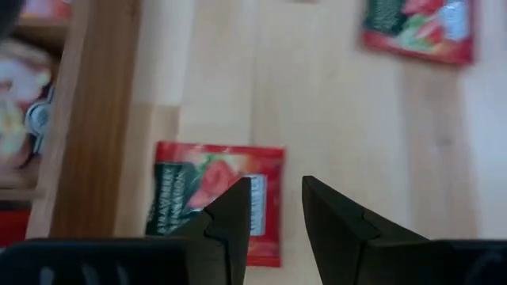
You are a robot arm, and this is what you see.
Prompt: A point one quarter of the way from the red strawberry tea sachet at column 421, row 28 toward the red-orange strawberry tea sachet at column 198, row 169 lies on which side of the red strawberry tea sachet at column 421, row 28, left or right?
Response: Left.

Prompt: To set a cup down right next to the red strawberry tea sachet at column 421, row 28, which side of the image should it go on, left or right?
Response: Right.

